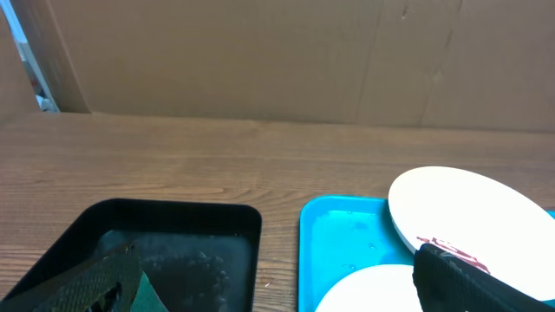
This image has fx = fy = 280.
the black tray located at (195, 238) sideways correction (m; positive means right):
-0.093
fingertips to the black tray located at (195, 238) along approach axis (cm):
17.3
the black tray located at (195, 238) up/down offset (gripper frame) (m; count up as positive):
-0.150
